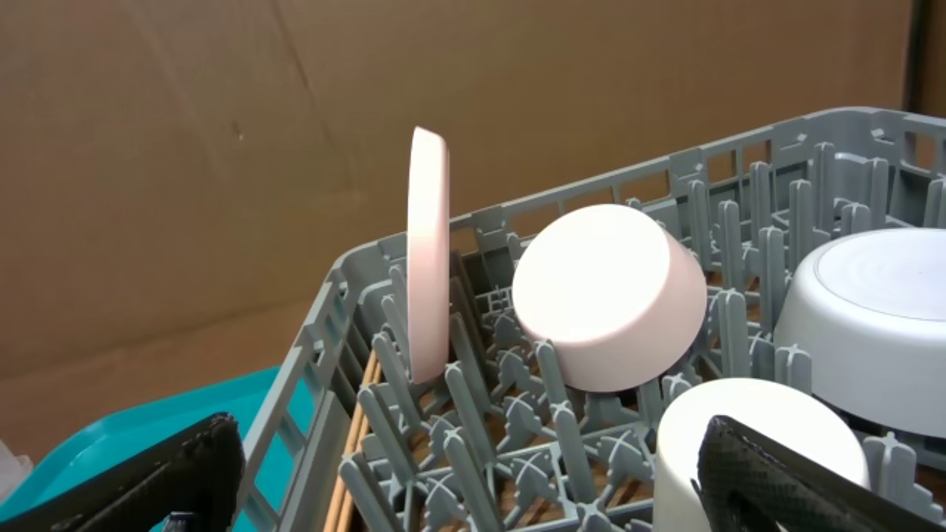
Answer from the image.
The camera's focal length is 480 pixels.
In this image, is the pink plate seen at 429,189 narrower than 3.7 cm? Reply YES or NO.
YES
